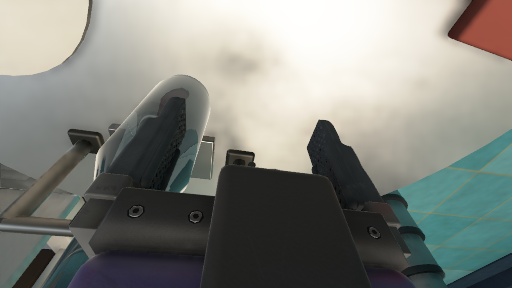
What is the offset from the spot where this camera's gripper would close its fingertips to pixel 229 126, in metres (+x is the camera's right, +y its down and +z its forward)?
(-0.033, -0.010, 0.136)

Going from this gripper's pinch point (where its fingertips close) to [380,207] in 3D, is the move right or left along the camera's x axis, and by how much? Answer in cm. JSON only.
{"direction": "right", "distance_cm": 5.9}

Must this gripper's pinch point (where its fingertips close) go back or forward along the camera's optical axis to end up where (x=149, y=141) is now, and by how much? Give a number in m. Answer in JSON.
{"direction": "back", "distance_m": 0.055}

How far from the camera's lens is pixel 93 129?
11.56 inches

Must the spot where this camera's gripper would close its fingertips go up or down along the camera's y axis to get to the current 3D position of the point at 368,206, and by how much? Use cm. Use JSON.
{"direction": "down", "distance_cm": 4.2}

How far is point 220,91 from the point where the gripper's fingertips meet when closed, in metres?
0.122

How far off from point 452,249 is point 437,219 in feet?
2.373

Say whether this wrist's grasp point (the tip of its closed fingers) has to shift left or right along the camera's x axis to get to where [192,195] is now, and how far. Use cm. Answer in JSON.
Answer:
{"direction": "left", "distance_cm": 1.8}

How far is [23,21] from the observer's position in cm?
19.9

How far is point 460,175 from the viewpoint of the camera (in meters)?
1.475

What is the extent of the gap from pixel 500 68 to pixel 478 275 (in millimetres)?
3756

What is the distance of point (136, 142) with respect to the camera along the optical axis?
0.101 metres

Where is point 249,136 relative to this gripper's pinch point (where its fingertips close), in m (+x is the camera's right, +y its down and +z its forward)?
(-0.006, 0.003, 0.147)

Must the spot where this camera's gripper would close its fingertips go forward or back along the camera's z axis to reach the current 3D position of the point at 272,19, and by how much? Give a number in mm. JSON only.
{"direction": "forward", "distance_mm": 56}

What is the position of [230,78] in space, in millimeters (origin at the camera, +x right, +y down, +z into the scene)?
(-30, -78, 251)

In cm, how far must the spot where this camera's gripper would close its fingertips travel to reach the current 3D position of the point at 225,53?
11.9

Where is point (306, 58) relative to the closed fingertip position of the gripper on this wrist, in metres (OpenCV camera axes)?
(0.060, -0.082, 0.080)

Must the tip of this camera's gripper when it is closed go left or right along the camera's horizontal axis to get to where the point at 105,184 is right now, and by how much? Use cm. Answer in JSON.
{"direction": "left", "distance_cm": 5.3}

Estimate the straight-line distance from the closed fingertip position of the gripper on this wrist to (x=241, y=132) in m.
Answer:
0.143

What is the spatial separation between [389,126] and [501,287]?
387.9 cm
